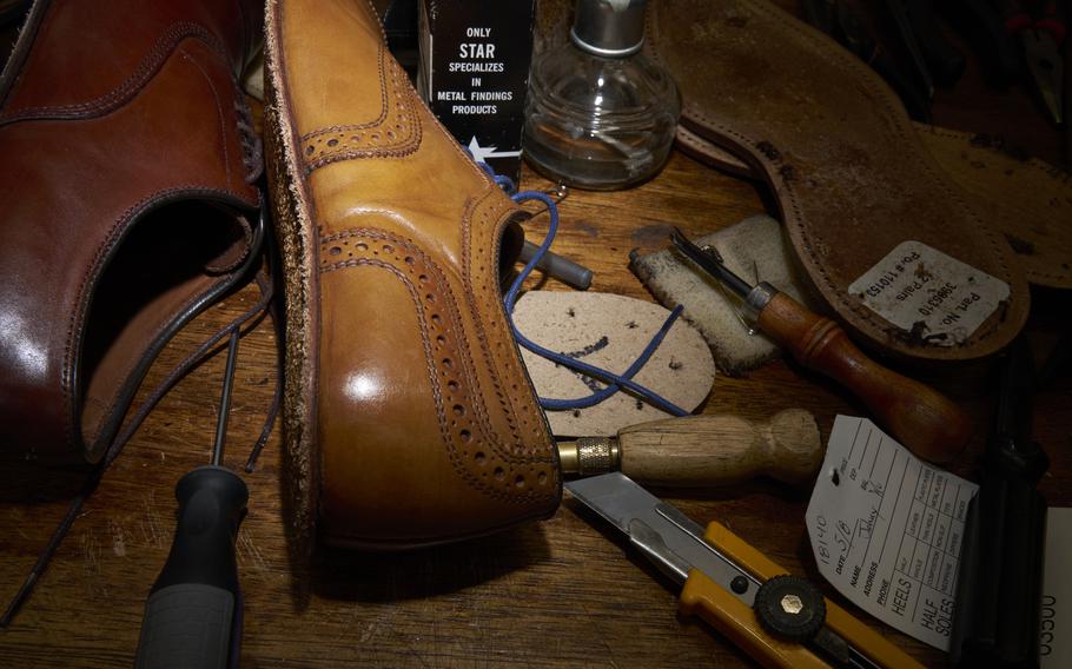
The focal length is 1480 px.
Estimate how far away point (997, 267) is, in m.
0.60
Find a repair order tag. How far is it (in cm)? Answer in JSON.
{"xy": [889, 529], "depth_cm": 52.4}
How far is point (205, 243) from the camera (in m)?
0.58
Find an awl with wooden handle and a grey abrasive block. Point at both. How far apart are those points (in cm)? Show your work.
Awl with wooden handle: at (847, 364), depth ≈ 55.8 cm
Grey abrasive block: at (716, 305), depth ≈ 59.4 cm
Gap across the image ≈ 5.1 cm
Depth gap = 59.4 - 55.8 = 3.6 cm
Distance = √(gap across the image² + depth gap²) = √(5.1² + 3.6²) = 6.2 cm
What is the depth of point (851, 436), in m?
0.54
